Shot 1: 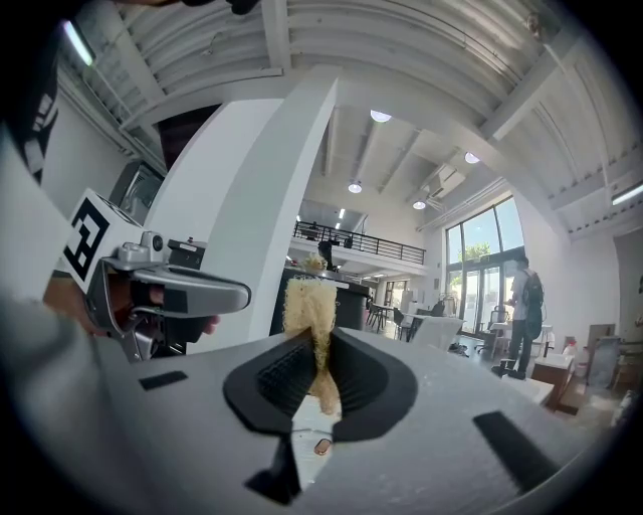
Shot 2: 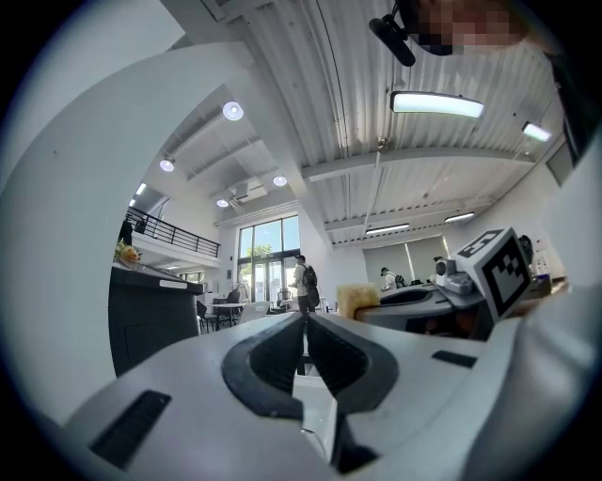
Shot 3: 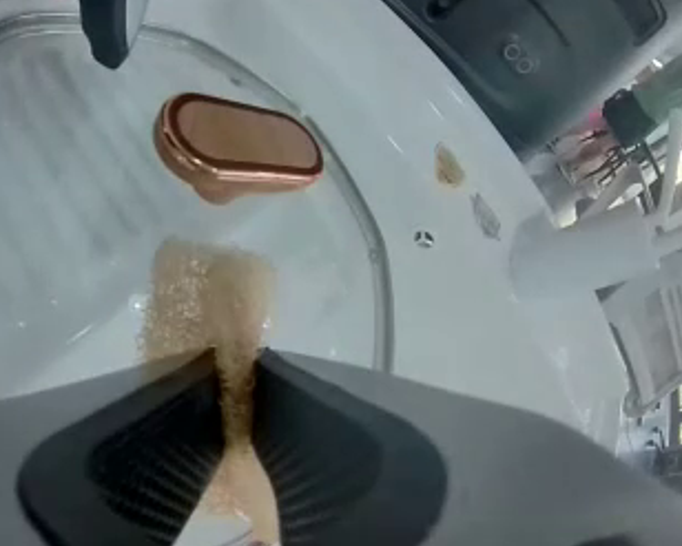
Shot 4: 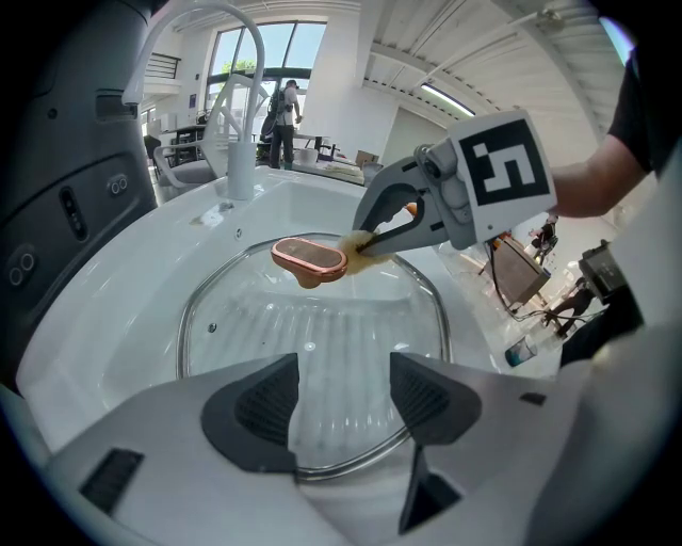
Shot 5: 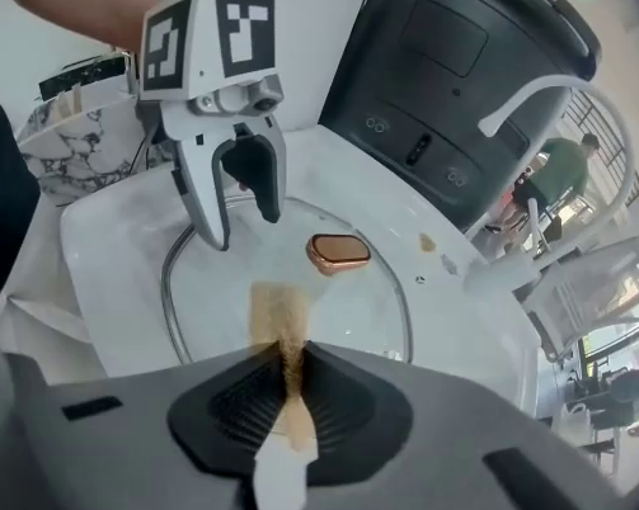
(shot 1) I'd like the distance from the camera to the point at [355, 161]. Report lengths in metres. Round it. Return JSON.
{"answer_m": 5.4}
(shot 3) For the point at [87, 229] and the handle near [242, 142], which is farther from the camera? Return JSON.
{"answer": "point at [87, 229]"}
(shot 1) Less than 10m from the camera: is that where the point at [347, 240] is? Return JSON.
{"answer": true}
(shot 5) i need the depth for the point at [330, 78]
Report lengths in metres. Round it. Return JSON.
{"answer_m": 0.3}
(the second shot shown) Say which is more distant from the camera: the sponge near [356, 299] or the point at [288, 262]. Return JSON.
{"answer": "point at [288, 262]"}
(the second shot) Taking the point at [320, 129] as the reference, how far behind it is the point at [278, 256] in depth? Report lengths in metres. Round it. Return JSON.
{"answer_m": 4.3}
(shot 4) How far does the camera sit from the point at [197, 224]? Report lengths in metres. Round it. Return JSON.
{"answer_m": 0.2}
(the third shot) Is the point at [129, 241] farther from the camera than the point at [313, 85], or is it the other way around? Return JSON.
{"answer": "point at [313, 85]"}
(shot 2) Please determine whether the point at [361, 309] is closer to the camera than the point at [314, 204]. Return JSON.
{"answer": true}
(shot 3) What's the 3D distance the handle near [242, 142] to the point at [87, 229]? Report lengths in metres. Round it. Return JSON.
{"answer_m": 0.1}
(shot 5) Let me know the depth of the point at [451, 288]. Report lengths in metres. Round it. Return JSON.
{"answer_m": 0.3}
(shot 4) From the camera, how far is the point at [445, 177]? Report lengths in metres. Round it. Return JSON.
{"answer_m": 0.1}
